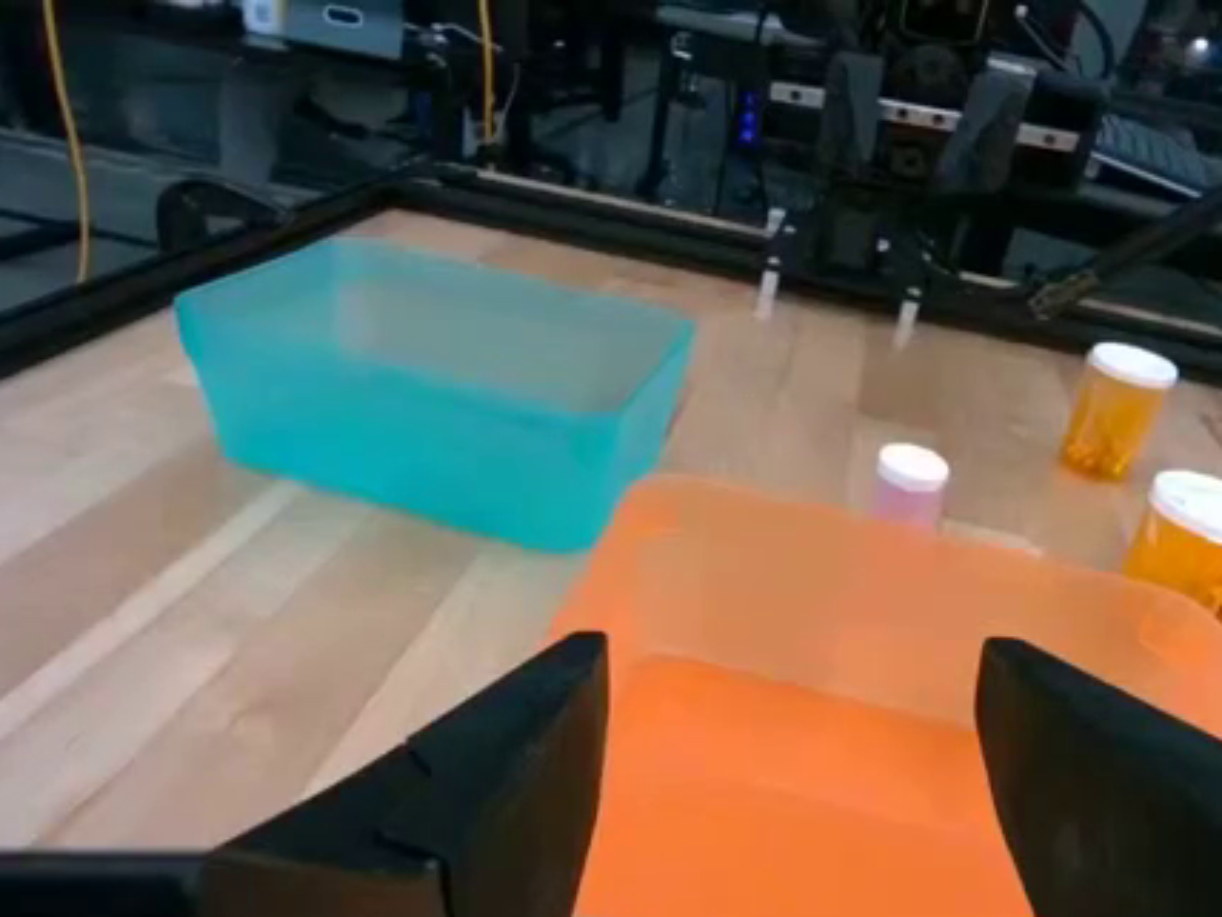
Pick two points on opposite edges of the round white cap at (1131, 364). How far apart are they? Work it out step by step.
True span ≈ 4.6 cm
Edge pixels: (1090, 348), (1172, 381)
Apparent span = √((1172 − 1090)² + (381 − 348)²) = 88 px
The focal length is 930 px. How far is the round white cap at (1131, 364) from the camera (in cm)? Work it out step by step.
Depth = focal length × true span ÷ apparent span = 930 × 4.6 ÷ 88 = 48.6 cm
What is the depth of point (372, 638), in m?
0.315
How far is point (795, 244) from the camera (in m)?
0.730
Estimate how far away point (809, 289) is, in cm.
73.2
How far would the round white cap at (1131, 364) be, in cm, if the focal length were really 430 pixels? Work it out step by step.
Depth = focal length × true span ÷ apparent span = 430 × 4.6 ÷ 88 = 22.5 cm
